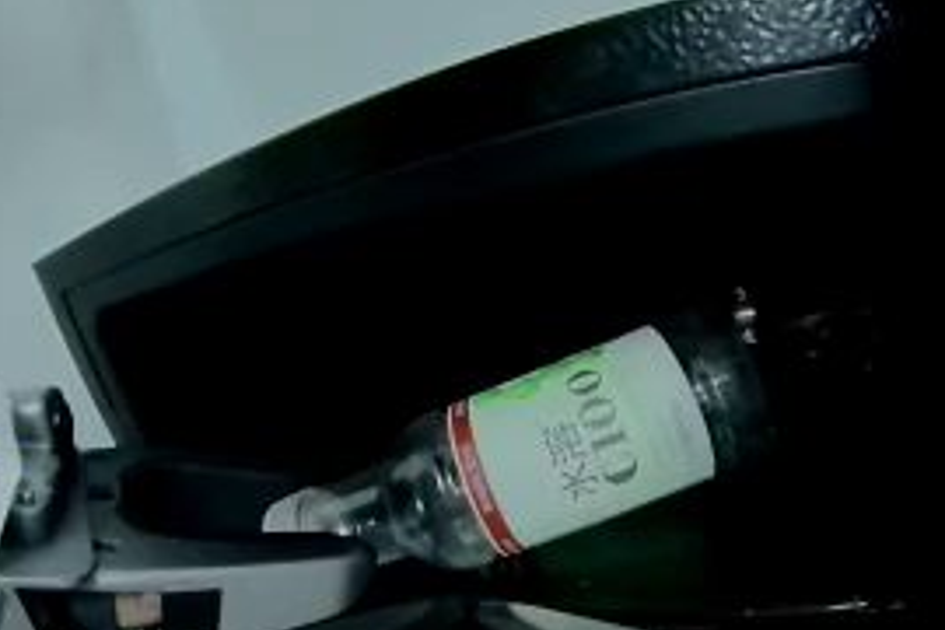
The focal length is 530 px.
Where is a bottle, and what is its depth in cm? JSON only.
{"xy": [656, 411], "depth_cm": 17.3}
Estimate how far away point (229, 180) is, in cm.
15.5
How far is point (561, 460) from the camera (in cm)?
18.1
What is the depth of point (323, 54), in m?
0.47
